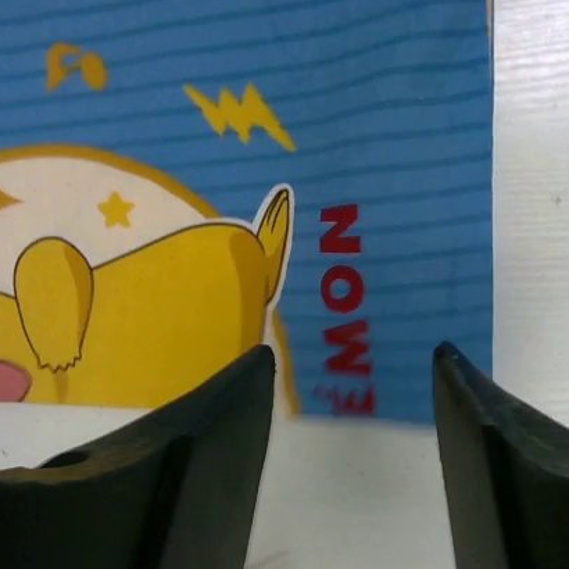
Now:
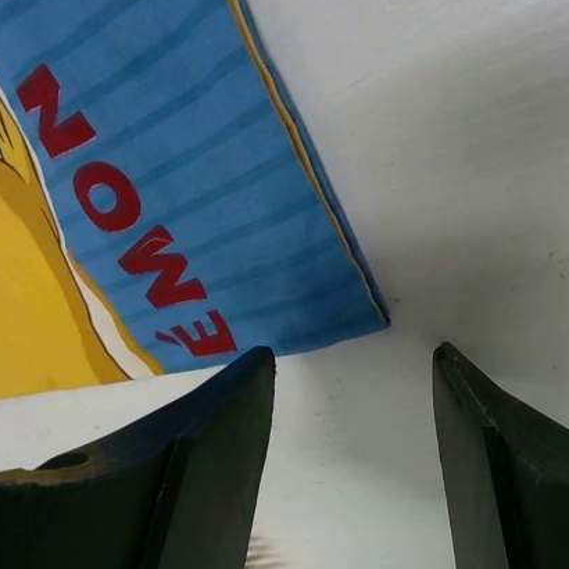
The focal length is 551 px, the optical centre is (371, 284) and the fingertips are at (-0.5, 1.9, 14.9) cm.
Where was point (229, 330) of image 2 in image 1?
[376, 400]
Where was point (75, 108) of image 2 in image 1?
[358, 233]
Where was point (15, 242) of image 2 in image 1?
[222, 290]
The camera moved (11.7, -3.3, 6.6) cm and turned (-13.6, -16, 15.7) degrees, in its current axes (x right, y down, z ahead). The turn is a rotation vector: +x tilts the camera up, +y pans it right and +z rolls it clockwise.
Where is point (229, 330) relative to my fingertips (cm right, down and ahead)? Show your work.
In image 1: (376, 400)
Lens distortion: small
Without the rotation = (376, 400) rotated by (13.6, 16, -15.7) degrees = (546, 243)
Shift in x = 546 - 229 = 317 px
Pixels from centre = 546 - 371 = 175 px
Depth = (focal length * move right - pixels from centre * move ahead) / shift = (551 * 11.7 - 175 * 6.6) / 317 = (6446.7 - 1155) / 317 = 5291.7 / 317 = 16.7 cm
Right of the camera = (x - centre x) * depth / focal length = (229 - 371) * 16.7 / 551 = -4.3 cm
Down from the camera = (y - centre y) * depth / focal length = (330 - 284) * 16.7 / 551 = 1.4 cm
Offset = (right, down, depth) - fingertips = (-4.3, 1.4, 16.7) - (-0.5, 1.9, 14.9) = (-3.8, -0.5, 1.8) cm
Between the fingers? no
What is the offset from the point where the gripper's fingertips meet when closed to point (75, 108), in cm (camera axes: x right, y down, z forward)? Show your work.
In image 1: (358, 233)
Lens distortion: small
Without the rotation = (358, 233) rotated by (13.6, 16, -15.7) degrees = (483, 76)
Shift in x = 483 - 75 = 408 px
Pixels from centre = 483 - 371 = 112 px
Depth = (focal length * move right - pixels from centre * move ahead) / shift = (551 * 11.7 - 112 * 6.6) / 408 = (6446.7 - 739.2) / 408 = 5707.5 / 408 = 14.0 cm
Right of the camera = (x - centre x) * depth / focal length = (75 - 371) * 14.0 / 551 = -7.5 cm
Down from the camera = (y - centre y) * depth / focal length = (108 - 284) * 14.0 / 551 = -4.5 cm
Offset = (right, down, depth) - fingertips = (-7.5, -4.5, 14.0) - (-0.5, 1.9, 14.9) = (-7.0, -6.4, -0.9) cm
Between the fingers? no
